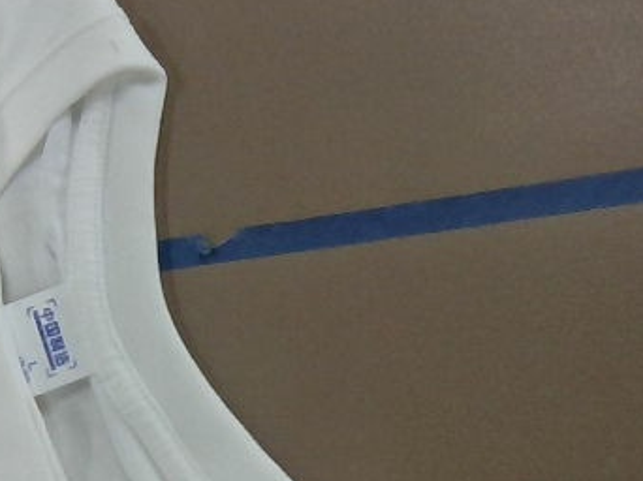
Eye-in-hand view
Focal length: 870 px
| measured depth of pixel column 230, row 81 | 11.1 inches |
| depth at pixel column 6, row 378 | 10.7 inches |
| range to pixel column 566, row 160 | 9.7 inches |
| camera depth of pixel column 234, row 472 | 9.8 inches |
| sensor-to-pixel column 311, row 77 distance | 10.8 inches |
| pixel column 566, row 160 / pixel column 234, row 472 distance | 5.2 inches |
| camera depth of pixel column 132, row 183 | 11.0 inches |
